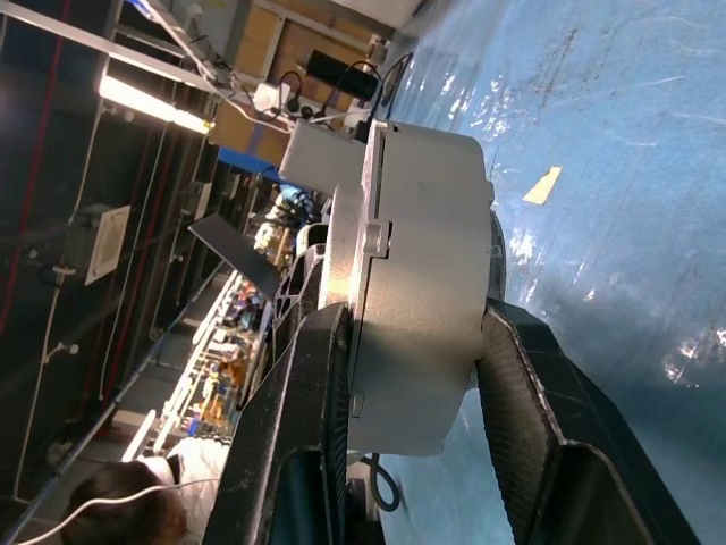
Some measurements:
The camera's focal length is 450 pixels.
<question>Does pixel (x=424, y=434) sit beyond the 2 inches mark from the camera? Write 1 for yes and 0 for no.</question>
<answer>1</answer>
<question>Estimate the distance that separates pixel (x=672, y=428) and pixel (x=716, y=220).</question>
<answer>2.8 inches</answer>
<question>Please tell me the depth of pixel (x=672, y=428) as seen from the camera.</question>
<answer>5.6 inches</answer>
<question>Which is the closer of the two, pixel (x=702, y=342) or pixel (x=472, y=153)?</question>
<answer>pixel (x=472, y=153)</answer>
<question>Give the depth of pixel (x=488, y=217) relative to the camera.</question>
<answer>3.8 inches</answer>
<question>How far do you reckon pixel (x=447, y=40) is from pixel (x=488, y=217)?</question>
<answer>23.7 inches</answer>
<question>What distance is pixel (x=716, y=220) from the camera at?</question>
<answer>6.0 inches</answer>
